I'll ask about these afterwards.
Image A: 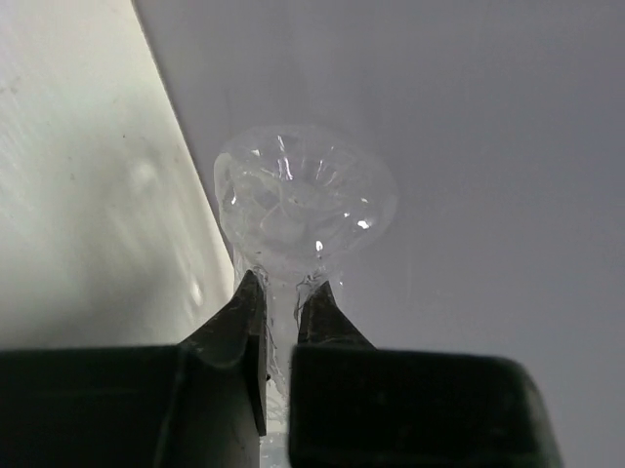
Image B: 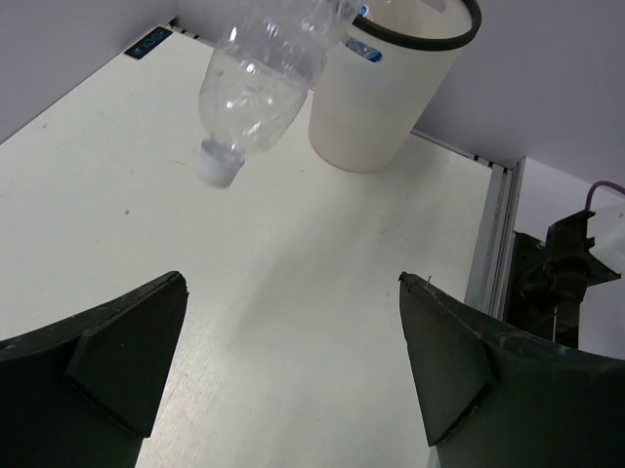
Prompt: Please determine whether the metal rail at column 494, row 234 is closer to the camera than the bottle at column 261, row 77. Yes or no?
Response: No

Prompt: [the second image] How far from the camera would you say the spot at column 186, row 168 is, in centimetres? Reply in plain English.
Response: Somewhere near 57.9 cm.

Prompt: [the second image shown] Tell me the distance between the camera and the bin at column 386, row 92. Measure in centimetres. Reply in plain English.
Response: It's roughly 48.1 cm from the lens.

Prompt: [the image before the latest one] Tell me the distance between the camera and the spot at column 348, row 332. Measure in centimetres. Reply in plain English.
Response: 8.8 cm or so.

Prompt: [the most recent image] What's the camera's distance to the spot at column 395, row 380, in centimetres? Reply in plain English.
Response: Depth: 47.3 cm.

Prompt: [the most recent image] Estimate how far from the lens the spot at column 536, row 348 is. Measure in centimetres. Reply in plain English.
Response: It's roughly 7.5 cm from the lens.

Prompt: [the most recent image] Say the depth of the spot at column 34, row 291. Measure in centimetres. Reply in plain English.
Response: Estimated at 45.2 cm.

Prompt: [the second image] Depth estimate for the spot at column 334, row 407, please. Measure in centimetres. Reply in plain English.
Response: 44.5 cm from the camera.

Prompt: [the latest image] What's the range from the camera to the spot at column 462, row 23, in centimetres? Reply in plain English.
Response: 48.6 cm, roughly.

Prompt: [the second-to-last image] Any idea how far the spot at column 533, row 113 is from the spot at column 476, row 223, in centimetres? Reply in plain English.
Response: They're about 5.0 cm apart.

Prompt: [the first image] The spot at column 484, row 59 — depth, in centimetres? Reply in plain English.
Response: Estimated at 12.4 cm.

